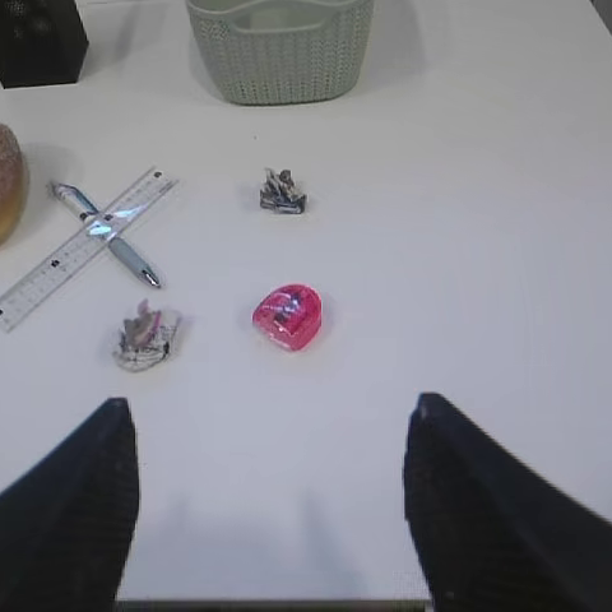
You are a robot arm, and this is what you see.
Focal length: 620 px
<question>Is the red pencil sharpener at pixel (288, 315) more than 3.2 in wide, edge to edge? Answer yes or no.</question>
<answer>No</answer>
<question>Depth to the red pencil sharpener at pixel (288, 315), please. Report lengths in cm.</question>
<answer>38.0 cm</answer>
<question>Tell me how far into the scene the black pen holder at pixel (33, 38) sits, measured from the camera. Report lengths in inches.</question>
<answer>21.9 in</answer>
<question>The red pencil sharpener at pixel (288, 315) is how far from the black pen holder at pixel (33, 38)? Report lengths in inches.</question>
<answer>14.4 in</answer>
